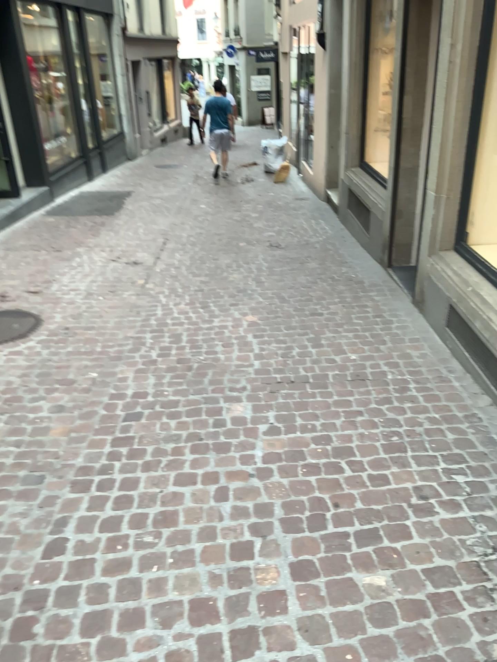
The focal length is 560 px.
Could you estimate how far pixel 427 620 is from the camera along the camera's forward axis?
169 centimetres

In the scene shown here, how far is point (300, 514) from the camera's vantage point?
2152 millimetres

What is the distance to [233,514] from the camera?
85.6 inches

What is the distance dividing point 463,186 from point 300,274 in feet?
5.82

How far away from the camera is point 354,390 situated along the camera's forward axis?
3.02 meters

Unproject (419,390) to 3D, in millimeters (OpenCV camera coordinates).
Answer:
(915, 355, 2961)

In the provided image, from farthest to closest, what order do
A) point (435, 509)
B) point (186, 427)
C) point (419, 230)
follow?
point (419, 230), point (186, 427), point (435, 509)

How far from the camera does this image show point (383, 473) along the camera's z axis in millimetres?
2350

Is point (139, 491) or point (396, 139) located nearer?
point (139, 491)

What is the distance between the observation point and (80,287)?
489 centimetres

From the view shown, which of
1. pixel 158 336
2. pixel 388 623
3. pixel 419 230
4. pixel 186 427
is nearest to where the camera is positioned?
pixel 388 623

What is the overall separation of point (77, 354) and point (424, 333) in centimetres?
227

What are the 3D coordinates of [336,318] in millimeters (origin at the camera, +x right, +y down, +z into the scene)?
(637, -41, 3977)

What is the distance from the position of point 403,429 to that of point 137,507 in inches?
50.1

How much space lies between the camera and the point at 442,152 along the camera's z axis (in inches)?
136

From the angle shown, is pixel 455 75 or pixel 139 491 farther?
pixel 455 75

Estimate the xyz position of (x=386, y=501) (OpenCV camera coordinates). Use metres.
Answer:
(0.54, 0.70, 2.18)

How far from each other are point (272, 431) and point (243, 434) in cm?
14

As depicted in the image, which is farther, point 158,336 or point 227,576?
point 158,336

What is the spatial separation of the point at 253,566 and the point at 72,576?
2.08ft

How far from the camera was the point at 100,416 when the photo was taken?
2.92 metres

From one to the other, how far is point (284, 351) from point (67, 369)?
4.46 feet

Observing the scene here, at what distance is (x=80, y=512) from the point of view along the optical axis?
2240 millimetres
